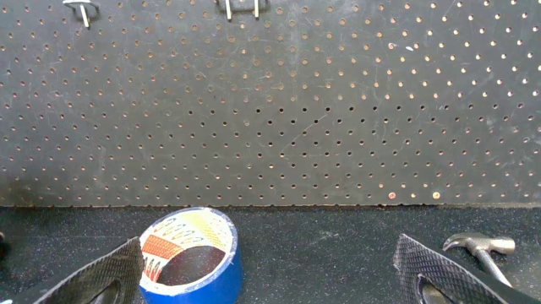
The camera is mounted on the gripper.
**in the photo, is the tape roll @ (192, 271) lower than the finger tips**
Yes

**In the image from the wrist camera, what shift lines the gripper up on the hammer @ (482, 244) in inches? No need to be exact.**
8 in right, 5 in down

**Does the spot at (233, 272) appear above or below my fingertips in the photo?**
Below

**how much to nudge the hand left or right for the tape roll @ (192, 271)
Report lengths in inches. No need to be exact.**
3 in left

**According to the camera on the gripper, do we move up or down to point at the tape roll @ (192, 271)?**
Down

